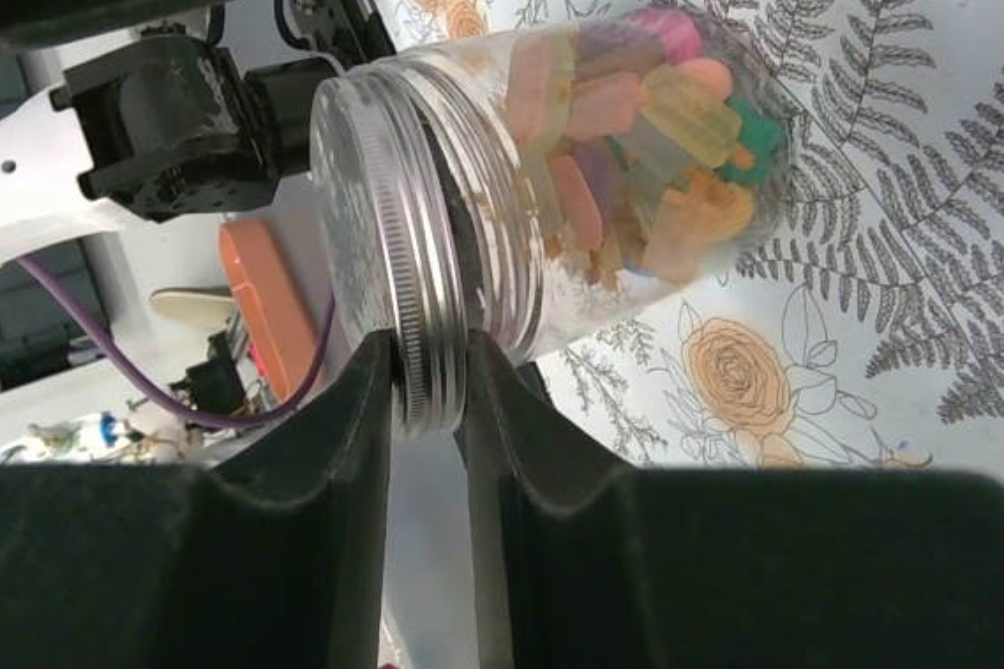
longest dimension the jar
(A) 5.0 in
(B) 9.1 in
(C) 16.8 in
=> A
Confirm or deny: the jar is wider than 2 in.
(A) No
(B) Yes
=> B
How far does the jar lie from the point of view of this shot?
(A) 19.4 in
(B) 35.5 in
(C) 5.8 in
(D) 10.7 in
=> C
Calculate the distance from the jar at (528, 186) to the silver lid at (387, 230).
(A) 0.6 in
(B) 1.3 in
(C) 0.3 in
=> B
